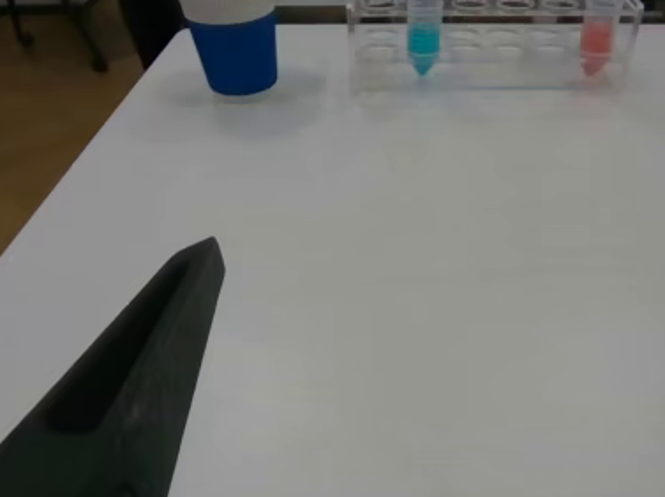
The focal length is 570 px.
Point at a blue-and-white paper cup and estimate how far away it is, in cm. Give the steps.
Location: (228, 36)
Edge pixels: (190, 32), (273, 30)
Size in pixels = √((273 - 190)² + (32 - 30)²) = 83 px
Actual size ≈ 6.4 cm
Depth = focal length × actual size / size in pixels = 570 × 6.4 / 83 = 44.0 cm
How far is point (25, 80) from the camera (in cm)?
220.3
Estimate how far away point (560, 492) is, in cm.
23.6
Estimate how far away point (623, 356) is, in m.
0.29
